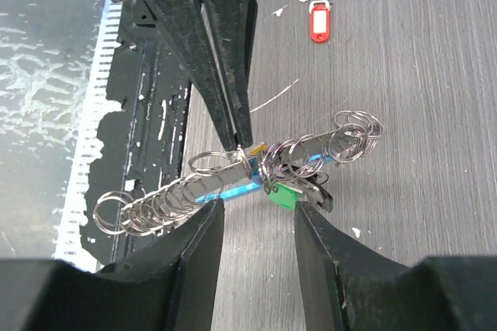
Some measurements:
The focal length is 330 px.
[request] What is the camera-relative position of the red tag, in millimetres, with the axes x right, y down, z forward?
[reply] (68, -192, 395)
